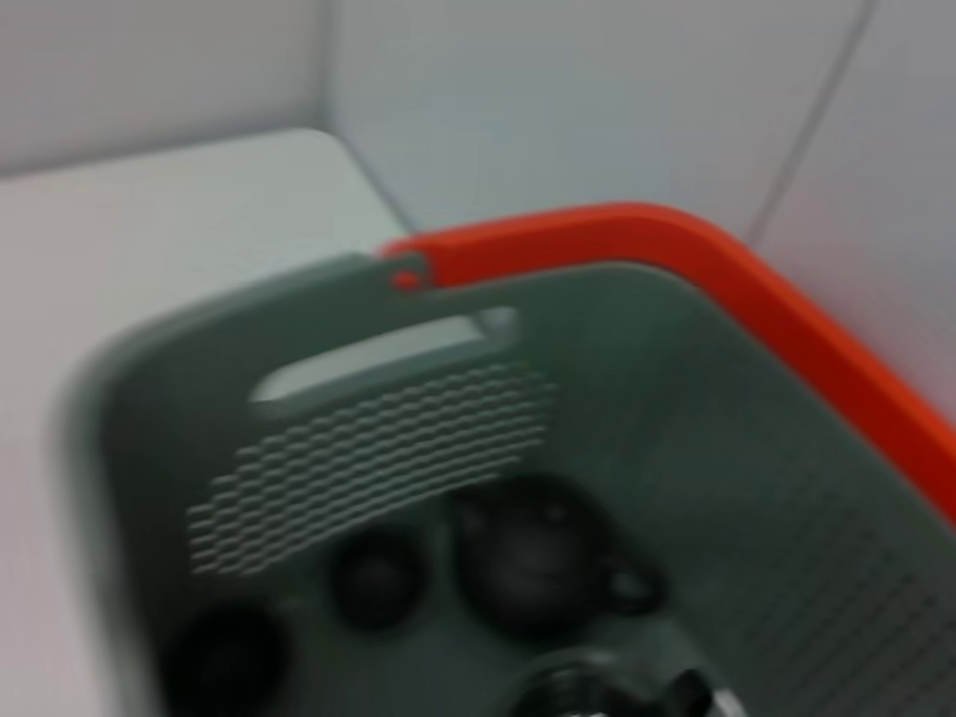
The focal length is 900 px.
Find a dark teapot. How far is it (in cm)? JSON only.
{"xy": [539, 526], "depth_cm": 45.0}
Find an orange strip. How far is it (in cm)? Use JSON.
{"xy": [672, 239], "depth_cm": 40.8}
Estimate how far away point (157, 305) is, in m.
0.566
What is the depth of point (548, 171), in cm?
52.3
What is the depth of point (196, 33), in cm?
58.9
